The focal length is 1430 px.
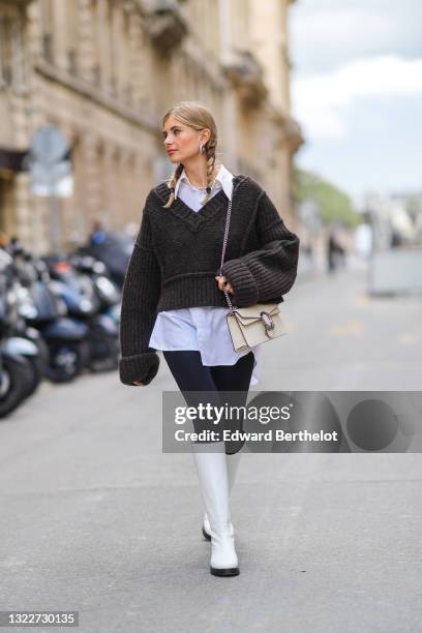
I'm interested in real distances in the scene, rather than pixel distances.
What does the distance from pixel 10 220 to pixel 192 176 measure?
72.9ft

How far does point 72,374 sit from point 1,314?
288cm

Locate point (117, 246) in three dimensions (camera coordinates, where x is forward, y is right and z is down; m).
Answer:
(16.33, -1.07, -0.80)

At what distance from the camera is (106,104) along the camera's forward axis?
35.6m

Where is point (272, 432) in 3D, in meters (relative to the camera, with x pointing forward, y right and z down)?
(5.84, 0.25, 0.48)

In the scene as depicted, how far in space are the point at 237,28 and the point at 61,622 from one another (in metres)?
62.6

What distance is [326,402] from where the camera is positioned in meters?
7.18

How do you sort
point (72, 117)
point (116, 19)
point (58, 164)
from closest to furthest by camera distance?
1. point (58, 164)
2. point (72, 117)
3. point (116, 19)

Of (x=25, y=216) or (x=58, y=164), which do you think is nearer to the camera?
(x=58, y=164)

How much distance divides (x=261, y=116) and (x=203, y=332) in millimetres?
69677

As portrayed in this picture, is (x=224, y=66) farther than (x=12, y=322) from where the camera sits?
Yes

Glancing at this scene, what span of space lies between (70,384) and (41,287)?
1.02 meters

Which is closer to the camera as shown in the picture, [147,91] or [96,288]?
[96,288]

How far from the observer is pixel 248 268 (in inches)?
200

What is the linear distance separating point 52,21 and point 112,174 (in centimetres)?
708

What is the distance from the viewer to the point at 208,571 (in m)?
5.24

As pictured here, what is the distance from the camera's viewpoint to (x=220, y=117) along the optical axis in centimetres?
6056

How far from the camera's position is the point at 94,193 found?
3503 centimetres

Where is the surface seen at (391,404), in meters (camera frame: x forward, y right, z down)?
(10.11, 1.28, 0.63)

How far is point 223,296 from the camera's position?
517cm

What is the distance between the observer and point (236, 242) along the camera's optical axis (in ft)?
17.1

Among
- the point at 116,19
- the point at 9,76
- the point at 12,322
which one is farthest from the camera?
the point at 116,19

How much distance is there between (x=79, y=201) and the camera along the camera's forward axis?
33594 millimetres
